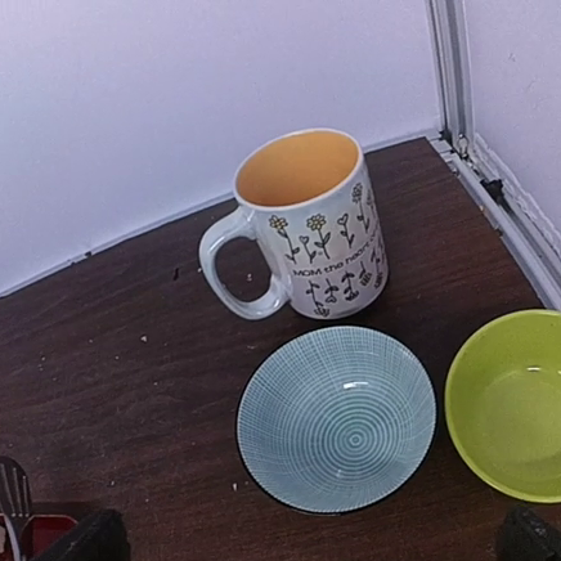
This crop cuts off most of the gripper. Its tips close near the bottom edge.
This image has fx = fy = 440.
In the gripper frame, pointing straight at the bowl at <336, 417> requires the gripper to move down.
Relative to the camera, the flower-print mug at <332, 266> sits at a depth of 28.2 cm.
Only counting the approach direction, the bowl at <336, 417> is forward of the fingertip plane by 15.0 cm.
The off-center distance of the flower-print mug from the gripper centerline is 1.6 cm to the right.
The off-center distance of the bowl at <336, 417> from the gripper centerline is 1.8 cm to the right.
